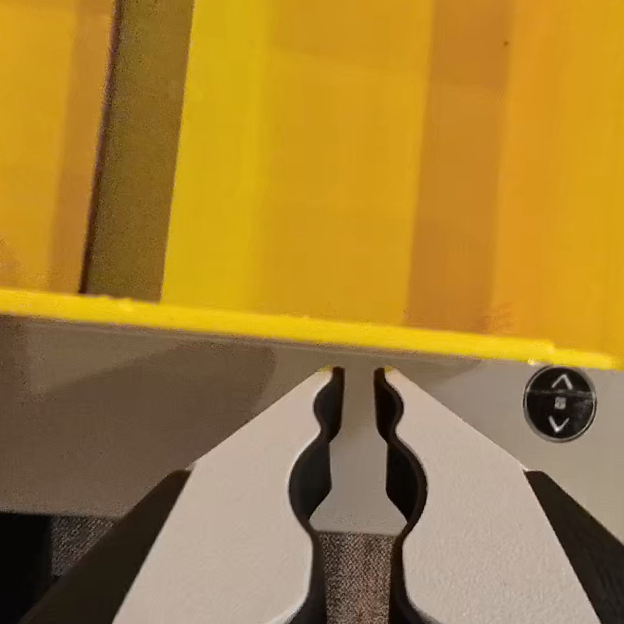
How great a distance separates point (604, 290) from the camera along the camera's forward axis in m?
0.164

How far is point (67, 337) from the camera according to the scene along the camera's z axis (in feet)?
0.719

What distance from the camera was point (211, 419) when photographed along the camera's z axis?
0.215 metres

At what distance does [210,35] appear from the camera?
0.244 metres

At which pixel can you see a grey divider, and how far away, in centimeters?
(152, 59), 19.1 centimeters

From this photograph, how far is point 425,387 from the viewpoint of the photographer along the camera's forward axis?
223 millimetres

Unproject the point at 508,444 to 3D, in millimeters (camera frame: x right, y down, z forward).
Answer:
(87, 60, 220)

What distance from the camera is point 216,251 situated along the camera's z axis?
0.228 metres

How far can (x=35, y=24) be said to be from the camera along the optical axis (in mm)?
242

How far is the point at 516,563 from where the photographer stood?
0.227 ft

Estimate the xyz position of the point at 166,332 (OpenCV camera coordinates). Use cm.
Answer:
(-5.8, 1.2, 22.3)
